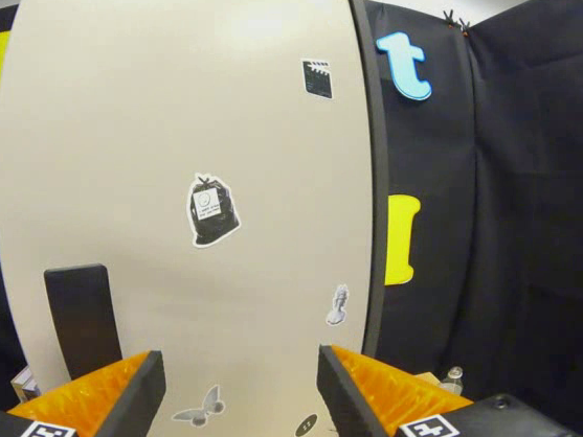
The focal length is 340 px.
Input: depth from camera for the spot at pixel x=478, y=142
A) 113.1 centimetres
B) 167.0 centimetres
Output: A
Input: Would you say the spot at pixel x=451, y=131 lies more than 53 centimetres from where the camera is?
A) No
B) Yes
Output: B
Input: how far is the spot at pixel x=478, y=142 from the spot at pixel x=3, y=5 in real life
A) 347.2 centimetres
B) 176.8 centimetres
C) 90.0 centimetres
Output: B
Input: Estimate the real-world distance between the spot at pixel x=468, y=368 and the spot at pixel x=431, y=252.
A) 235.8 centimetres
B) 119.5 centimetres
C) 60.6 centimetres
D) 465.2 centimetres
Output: C
